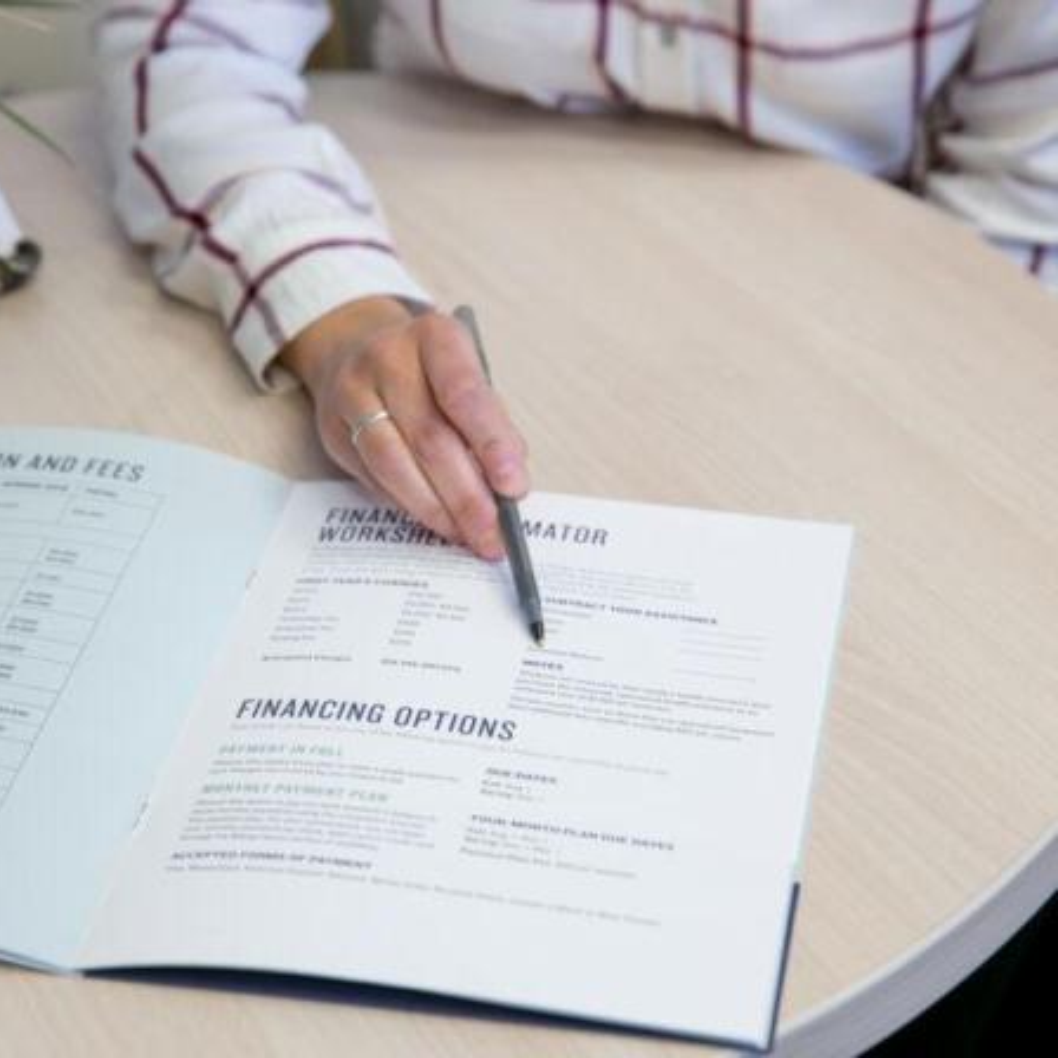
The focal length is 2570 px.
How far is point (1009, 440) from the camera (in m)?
0.913
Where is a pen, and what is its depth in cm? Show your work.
Location: (511, 513)
Edges: (466, 305), (539, 643)
Size in pixels = √((539 - 466)² + (643 - 305)²) = 346 px
Real size ≈ 11.5 cm
Distance from the camera = focal length × real size / size in pixels = 2570 × 11.5 / 346 = 85.4 cm
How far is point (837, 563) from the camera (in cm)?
86.2
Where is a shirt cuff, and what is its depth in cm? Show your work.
Location: (308, 289)
Edges: (232, 334), (388, 244)
Size in pixels = √((388 - 232)² + (334 - 244)²) = 180 px
Real size ≈ 7.0 cm
Distance from the camera = focal length × real size / size in pixels = 2570 × 7.0 / 180 = 99.9 cm
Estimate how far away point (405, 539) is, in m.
0.889
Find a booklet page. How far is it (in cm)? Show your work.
Location: (504, 768)
Edges: (135, 839), (823, 704)
Size in pixels = √((823 - 135)² + (839 - 704)²) = 701 px
Real size ≈ 21.8 cm
Distance from the camera = focal length × real size / size in pixels = 2570 × 21.8 / 701 = 79.9 cm
